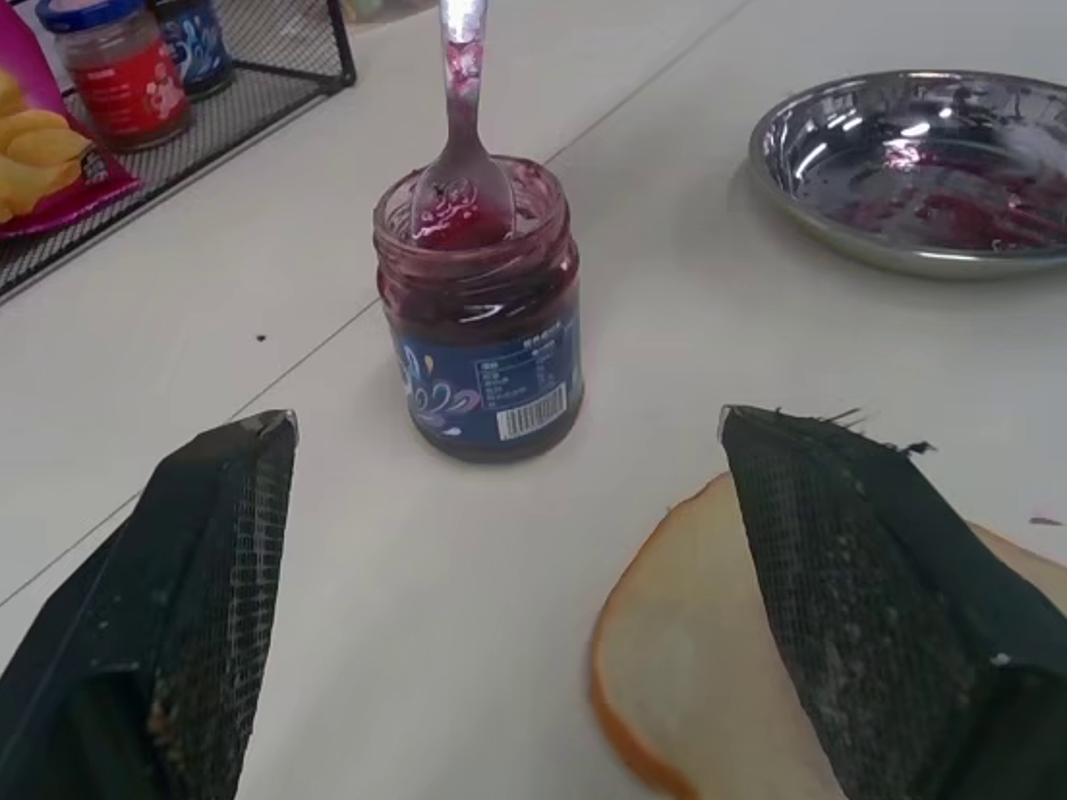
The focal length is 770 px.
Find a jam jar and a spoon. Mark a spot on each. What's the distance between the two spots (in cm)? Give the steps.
Jam jar: pixel (480, 312), depth ≈ 19.5 cm
Spoon: pixel (461, 84), depth ≈ 19.4 cm
Gap across the image ≈ 5.8 cm
Depth gap = 19.5 - 19.4 = 0.1 cm
Total distance = √(gap across the image² + depth gap²) = √(5.8² + 0.1²) = 5.8 cm
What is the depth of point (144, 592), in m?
0.062
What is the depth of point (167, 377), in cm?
29.2
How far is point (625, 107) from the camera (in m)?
0.394
